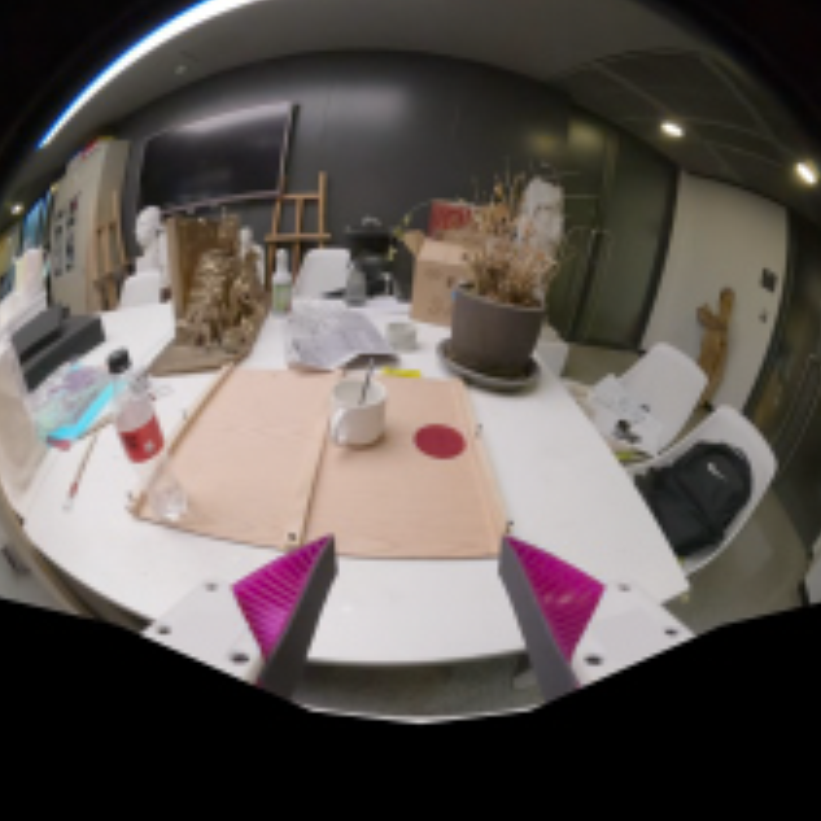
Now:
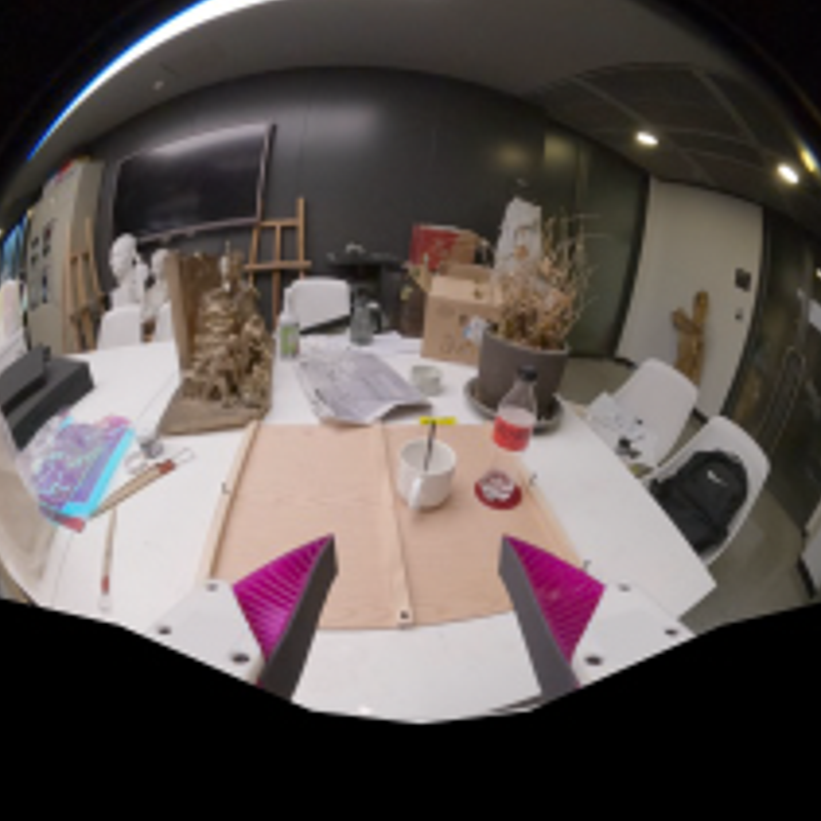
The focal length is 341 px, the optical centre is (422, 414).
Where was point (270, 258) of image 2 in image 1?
[291, 230]
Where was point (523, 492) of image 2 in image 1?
[467, 444]
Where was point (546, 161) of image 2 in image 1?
[571, 147]
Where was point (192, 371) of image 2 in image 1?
[184, 321]
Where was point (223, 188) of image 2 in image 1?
[247, 164]
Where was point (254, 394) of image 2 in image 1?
[234, 341]
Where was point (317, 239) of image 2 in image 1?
[338, 213]
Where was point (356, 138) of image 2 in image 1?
[377, 117]
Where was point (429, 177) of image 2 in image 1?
[451, 156]
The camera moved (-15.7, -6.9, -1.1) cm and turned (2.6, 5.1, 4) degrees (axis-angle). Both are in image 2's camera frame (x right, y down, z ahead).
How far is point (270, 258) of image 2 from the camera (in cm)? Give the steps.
Match in image 1: (291, 230)
Lens distortion: too large to triangulate
Depth by eye ≈ 222.7 cm
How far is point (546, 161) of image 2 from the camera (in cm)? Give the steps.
Match in image 1: (571, 147)
Lens distortion: too large to triangulate
Depth by eye ≈ 235.4 cm
